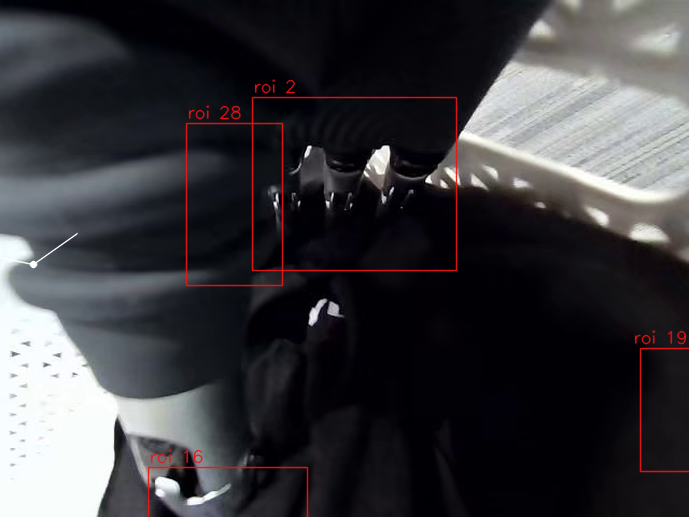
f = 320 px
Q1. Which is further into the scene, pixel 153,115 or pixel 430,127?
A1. pixel 430,127

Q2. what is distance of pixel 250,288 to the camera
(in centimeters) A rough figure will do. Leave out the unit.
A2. 7

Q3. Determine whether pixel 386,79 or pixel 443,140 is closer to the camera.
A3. pixel 386,79

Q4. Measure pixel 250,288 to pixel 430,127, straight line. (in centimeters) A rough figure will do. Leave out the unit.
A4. 6

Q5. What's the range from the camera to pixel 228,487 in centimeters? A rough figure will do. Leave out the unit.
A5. 8

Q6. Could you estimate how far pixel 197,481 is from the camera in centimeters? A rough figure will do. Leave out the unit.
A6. 8

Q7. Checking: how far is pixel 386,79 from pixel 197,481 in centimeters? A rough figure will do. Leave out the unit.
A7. 10

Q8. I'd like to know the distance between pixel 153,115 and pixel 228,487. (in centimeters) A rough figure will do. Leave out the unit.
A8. 8

